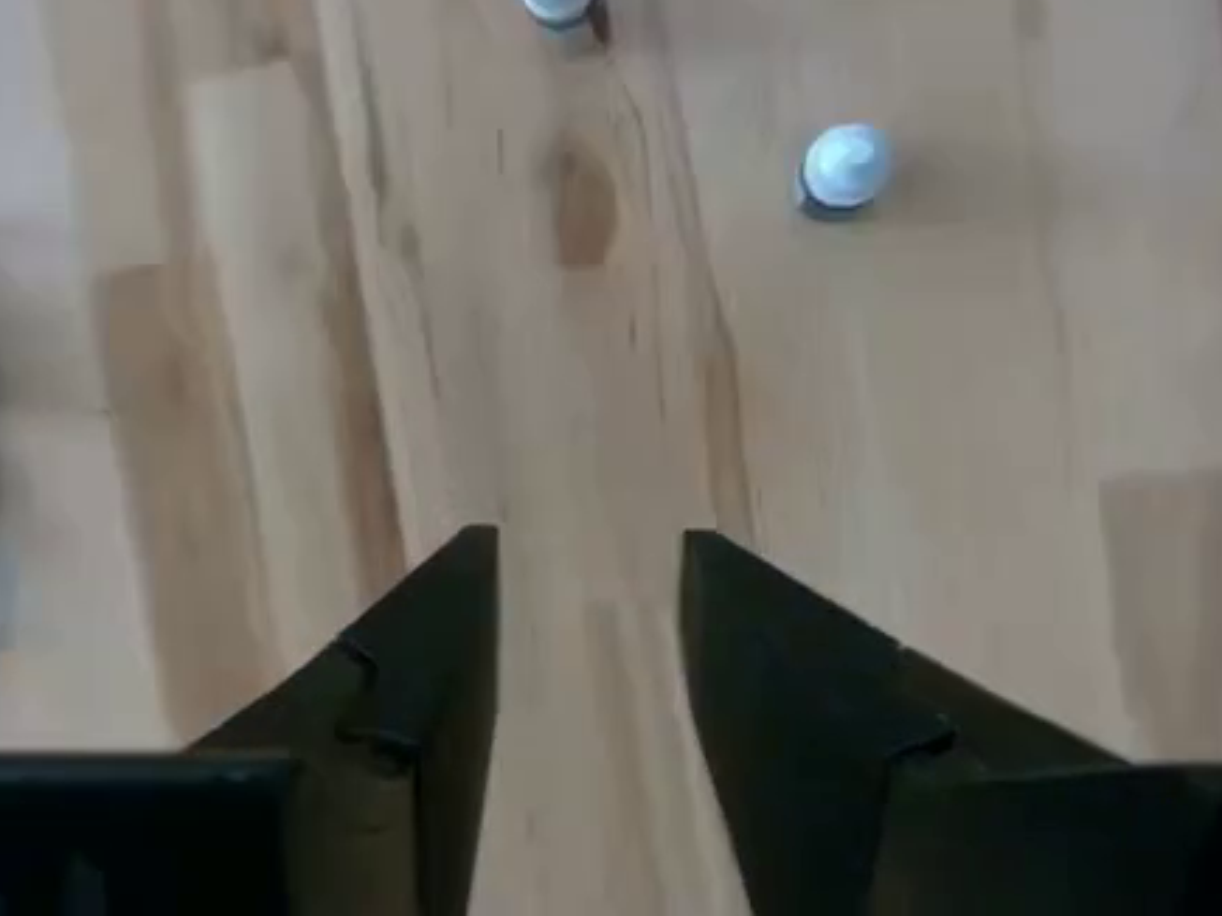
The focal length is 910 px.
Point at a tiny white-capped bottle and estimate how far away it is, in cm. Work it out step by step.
Pixel: (846, 161)
Endpoints: (799, 172), (891, 172)
Size in the image = 891 - 799 = 92 px
Physical size ≈ 2.1 cm
Distance = focal length · physical size / size in the image = 910 · 2.1 / 92 = 20.8 cm
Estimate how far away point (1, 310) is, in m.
0.289
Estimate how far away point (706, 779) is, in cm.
25.7
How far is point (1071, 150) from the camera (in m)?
0.224
